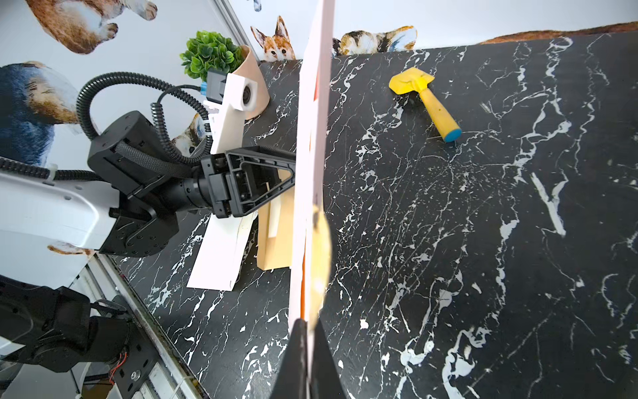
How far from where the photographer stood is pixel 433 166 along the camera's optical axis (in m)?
0.344

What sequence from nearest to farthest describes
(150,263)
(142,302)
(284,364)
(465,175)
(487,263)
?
1. (284,364)
2. (487,263)
3. (465,175)
4. (142,302)
5. (150,263)

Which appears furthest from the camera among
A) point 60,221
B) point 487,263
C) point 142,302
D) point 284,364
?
point 142,302

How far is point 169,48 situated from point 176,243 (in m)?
0.507

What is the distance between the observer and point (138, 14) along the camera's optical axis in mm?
550

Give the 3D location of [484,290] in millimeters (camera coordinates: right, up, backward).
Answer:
(196, -92, -248)

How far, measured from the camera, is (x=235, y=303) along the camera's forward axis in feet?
1.193

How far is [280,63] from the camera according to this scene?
72.3 centimetres

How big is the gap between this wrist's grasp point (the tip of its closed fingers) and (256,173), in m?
0.182

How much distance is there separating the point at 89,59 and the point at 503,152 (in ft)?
2.718

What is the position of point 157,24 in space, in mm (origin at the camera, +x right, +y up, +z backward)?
(-398, 432, -583)

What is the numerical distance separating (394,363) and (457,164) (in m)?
0.265

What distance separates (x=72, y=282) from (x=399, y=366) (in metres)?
0.787

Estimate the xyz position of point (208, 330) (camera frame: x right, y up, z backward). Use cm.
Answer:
(-16.3, -19.2, -36.0)

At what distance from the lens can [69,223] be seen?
0.220 metres

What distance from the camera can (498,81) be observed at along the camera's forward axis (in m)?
0.371

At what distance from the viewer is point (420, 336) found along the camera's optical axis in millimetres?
251

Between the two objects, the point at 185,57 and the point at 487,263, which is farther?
the point at 185,57

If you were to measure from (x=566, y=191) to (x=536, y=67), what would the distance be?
0.219 m

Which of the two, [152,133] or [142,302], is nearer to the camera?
[152,133]

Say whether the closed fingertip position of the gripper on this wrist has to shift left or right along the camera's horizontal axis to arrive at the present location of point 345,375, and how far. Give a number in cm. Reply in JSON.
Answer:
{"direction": "right", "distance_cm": 4.2}

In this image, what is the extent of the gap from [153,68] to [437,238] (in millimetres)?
762

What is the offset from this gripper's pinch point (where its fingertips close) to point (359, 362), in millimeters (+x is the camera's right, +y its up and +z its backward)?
(58, -125, -167)

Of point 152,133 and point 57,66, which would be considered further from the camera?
point 57,66

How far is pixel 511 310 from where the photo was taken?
23.2 centimetres

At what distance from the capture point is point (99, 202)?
0.230m

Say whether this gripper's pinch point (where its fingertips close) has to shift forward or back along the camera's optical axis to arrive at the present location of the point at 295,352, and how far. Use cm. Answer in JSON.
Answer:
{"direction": "back", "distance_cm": 2.1}
